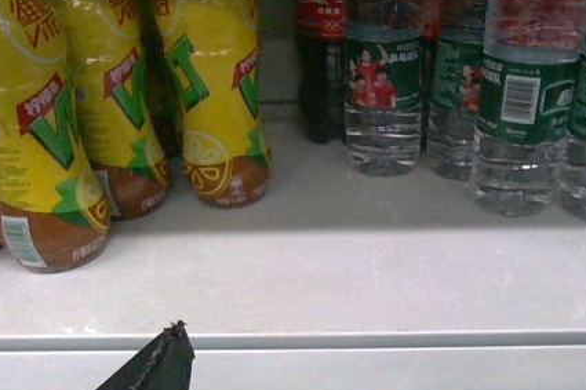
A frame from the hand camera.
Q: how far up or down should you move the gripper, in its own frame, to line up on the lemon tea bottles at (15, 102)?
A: Down 2.2 cm.
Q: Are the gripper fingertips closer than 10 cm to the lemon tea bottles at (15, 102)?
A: No.
